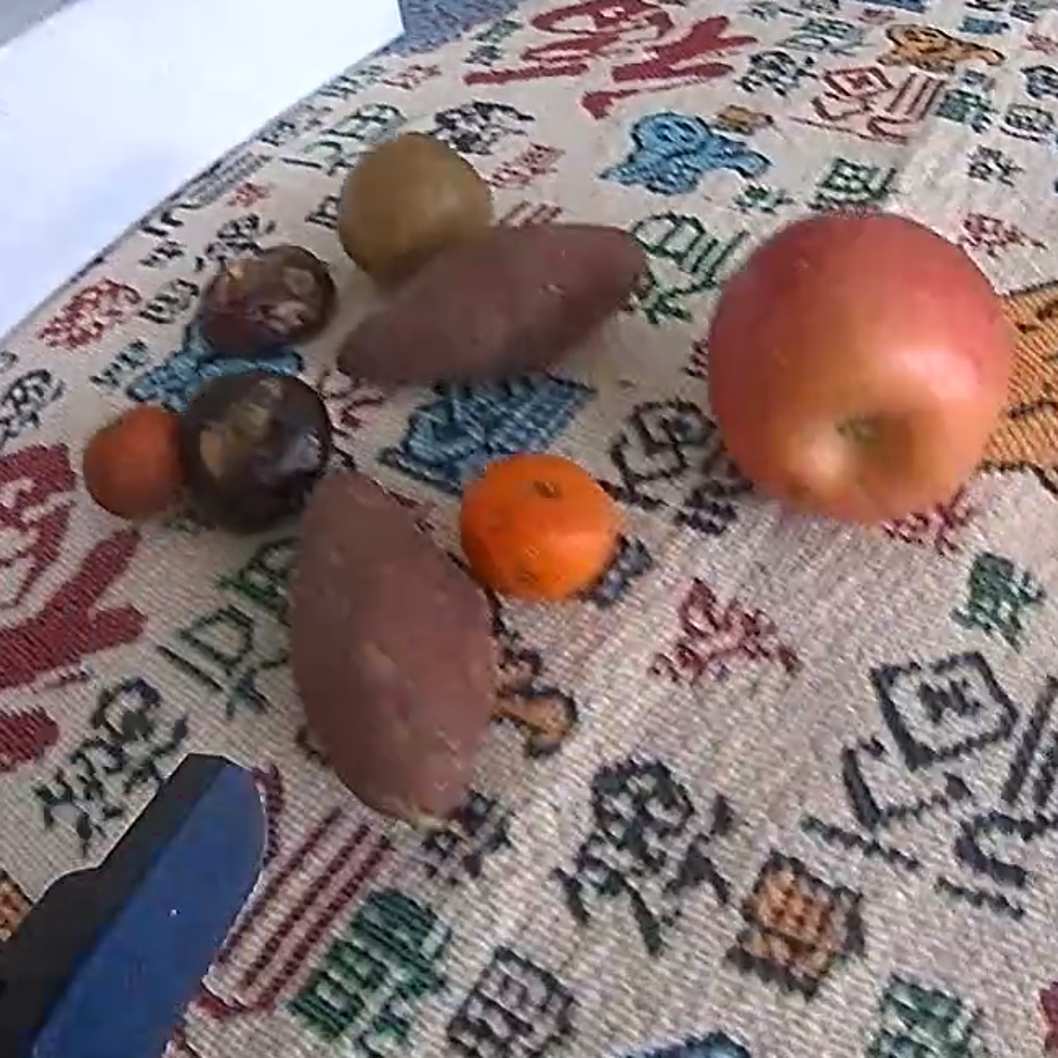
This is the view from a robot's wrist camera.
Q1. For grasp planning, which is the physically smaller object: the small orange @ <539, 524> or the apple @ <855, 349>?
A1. the small orange

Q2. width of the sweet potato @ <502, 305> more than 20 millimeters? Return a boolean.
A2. true

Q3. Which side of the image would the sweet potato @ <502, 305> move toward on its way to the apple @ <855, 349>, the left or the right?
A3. right

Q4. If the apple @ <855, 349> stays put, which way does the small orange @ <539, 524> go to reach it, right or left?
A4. right

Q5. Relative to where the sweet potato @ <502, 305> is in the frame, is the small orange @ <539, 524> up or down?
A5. down

